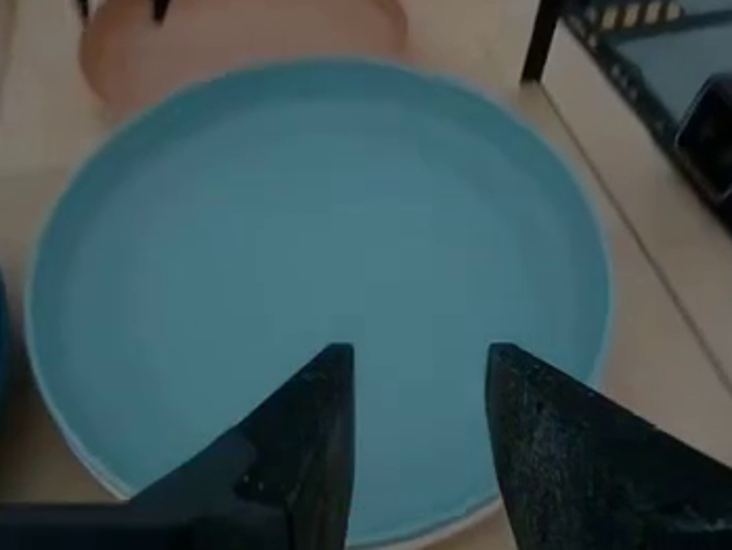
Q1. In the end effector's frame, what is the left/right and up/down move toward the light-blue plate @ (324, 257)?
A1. left: 2.8 cm and down: 3.2 cm

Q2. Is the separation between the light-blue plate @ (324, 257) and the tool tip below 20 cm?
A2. yes

